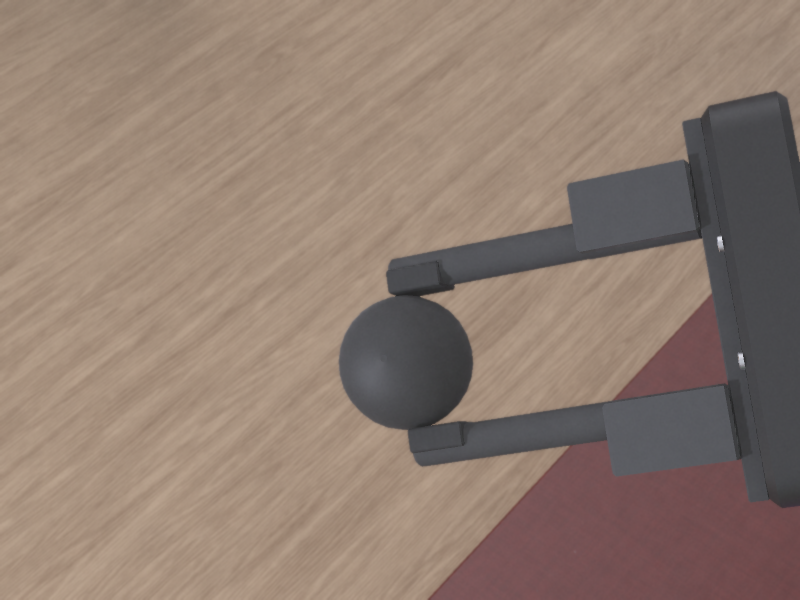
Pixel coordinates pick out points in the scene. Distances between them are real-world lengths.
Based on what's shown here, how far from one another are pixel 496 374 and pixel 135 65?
89.9 cm

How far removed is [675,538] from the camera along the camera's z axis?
67.1 cm

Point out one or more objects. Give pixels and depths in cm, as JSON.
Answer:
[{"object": "ball", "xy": [405, 362], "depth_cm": 37.9}]

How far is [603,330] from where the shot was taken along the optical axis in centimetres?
168.9

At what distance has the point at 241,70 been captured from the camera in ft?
6.91

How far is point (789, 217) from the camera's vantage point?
352 millimetres

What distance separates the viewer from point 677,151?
75.85 inches

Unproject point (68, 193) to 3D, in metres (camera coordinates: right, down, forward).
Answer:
(-0.506, -0.162, 1.916)

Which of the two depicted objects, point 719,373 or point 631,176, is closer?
point 631,176

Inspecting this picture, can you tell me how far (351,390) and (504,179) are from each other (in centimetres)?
153.3

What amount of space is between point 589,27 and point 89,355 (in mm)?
1026

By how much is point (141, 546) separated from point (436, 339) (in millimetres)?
1186

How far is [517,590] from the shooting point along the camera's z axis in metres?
0.65

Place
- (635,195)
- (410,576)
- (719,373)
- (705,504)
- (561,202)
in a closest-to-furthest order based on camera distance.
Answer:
(635,195)
(705,504)
(719,373)
(410,576)
(561,202)

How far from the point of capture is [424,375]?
38.0cm

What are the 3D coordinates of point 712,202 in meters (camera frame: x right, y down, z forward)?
(0.092, -0.029, 0.369)

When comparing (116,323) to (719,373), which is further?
(116,323)

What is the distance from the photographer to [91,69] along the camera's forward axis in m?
2.12
